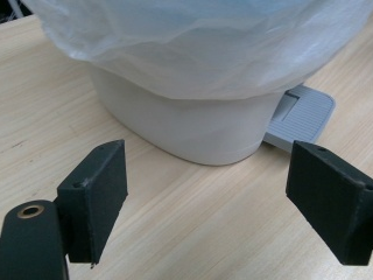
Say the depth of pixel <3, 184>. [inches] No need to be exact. Estimated at 8 inches.
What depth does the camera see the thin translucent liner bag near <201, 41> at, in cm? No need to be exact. About 11 centimeters.
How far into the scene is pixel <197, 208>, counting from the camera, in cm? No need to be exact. Around 18 centimeters.
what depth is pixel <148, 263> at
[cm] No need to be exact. It's roughly 16 centimeters from the lens.
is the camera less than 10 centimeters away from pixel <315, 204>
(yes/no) yes
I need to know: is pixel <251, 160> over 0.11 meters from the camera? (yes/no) yes
